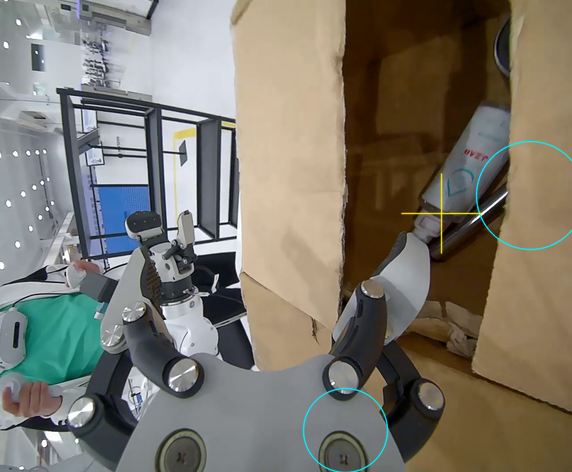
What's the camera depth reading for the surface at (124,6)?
approximately 122.9 inches
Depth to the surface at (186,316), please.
approximately 13.8 inches
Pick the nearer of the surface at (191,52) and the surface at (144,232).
the surface at (144,232)
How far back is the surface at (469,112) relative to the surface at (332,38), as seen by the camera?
approximately 2.5 inches
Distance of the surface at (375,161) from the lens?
approximately 9.8 inches
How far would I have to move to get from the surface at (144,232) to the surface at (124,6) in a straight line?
approximately 198.7 inches
